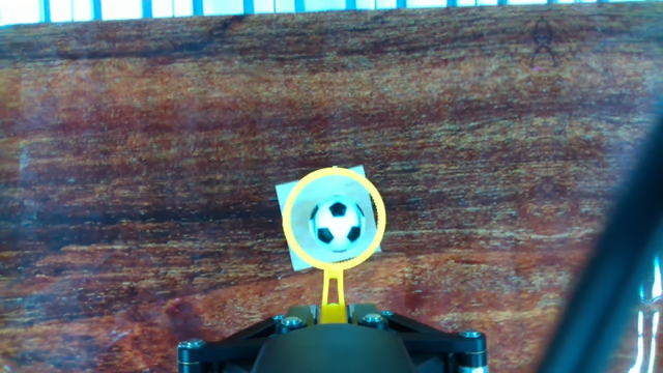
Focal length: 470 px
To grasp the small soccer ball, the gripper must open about 3.4cm.
